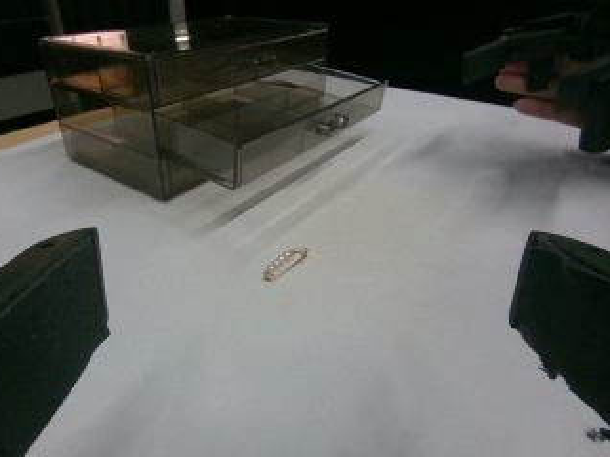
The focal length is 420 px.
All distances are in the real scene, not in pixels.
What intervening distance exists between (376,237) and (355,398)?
0.130m

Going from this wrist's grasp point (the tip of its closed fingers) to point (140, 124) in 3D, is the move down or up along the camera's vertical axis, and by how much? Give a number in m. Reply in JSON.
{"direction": "up", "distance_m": 0.082}

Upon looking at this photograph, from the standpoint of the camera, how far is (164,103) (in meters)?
0.278

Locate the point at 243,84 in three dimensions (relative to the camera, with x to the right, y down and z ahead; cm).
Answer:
(-5.2, -11.9, 33.9)

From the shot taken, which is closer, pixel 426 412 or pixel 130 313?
pixel 426 412

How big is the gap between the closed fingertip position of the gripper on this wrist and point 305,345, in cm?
10.4

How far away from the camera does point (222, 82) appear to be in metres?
0.318

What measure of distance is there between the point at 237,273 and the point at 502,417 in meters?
0.150

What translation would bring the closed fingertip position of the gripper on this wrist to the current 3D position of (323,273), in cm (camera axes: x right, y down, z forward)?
(1.1, 2.0, 13.9)

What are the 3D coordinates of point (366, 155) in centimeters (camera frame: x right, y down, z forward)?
(5.9, -7.1, 40.8)

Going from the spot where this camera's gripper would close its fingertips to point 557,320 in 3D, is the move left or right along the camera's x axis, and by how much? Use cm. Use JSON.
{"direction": "right", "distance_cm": 4.7}

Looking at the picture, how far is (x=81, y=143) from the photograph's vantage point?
0.339 meters

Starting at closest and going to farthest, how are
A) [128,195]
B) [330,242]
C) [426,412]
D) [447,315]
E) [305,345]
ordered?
[426,412]
[305,345]
[447,315]
[330,242]
[128,195]

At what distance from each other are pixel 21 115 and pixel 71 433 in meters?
1.558

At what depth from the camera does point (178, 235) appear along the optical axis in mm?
275

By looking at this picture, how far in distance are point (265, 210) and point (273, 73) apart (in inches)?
5.41

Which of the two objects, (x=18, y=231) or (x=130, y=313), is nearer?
(x=130, y=313)

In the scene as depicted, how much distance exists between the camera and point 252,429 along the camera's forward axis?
166mm

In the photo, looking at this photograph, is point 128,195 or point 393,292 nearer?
point 393,292

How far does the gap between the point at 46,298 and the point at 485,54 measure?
384 millimetres

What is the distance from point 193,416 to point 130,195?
20.3 centimetres

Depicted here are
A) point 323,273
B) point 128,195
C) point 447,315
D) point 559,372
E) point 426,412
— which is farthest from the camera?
point 128,195

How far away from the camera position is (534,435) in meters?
0.176

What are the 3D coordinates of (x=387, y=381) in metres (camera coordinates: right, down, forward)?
(0.037, 0.070, 0.191)

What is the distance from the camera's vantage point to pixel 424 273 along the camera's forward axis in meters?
0.260

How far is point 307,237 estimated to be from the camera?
28.4cm

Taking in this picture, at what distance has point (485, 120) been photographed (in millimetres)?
518
